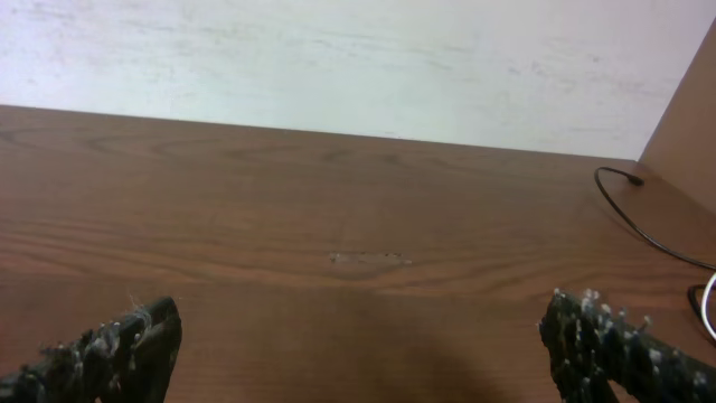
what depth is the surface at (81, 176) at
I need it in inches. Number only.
16.5
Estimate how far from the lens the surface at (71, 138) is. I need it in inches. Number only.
19.5
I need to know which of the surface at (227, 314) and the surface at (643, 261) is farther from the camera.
surface at (643, 261)
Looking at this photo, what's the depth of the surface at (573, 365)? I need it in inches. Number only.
3.3
